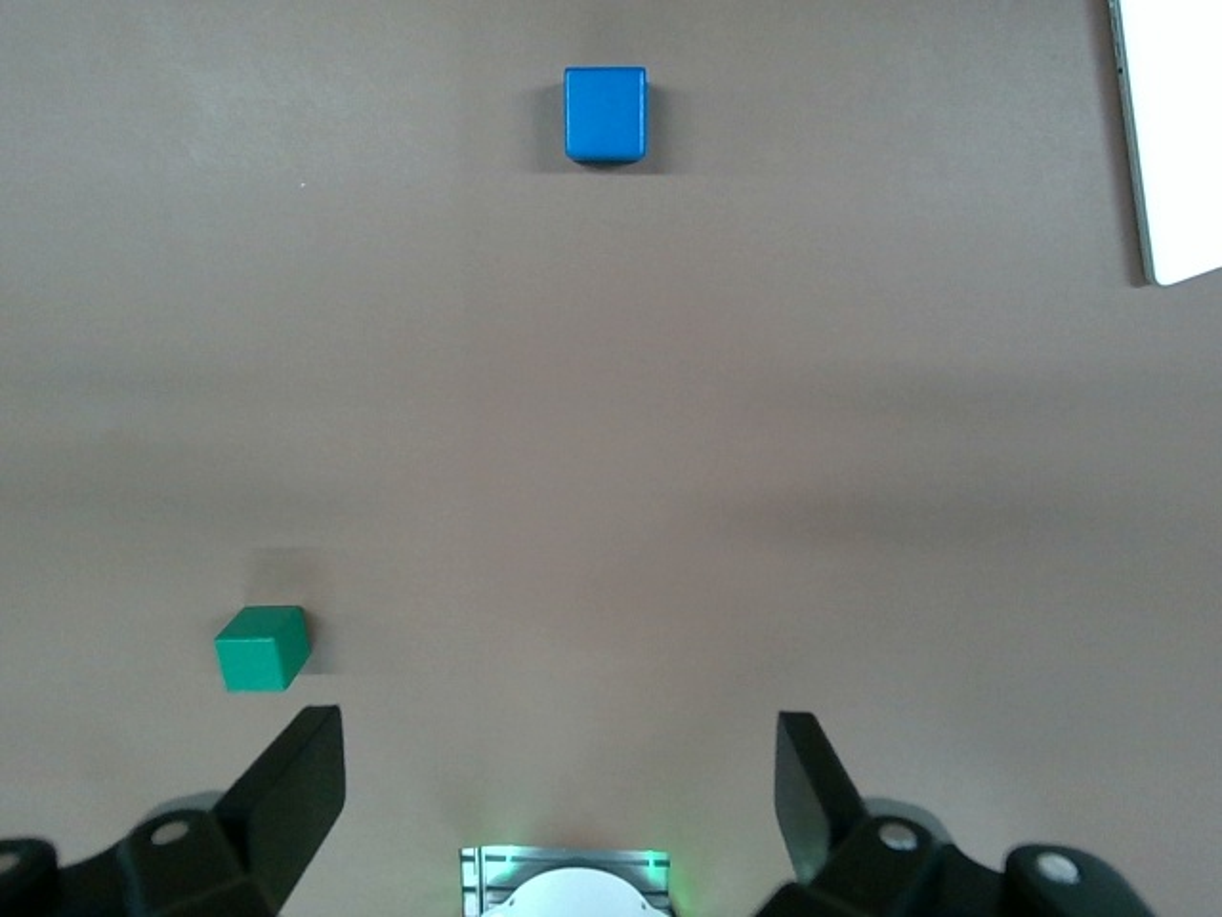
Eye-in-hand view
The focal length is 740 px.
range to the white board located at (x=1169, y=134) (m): 0.487
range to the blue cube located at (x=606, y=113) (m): 0.442
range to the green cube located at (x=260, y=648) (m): 0.566
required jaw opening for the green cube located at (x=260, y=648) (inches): 2.8
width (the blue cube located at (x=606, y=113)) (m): 0.051
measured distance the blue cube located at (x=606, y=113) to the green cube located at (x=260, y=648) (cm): 46.0
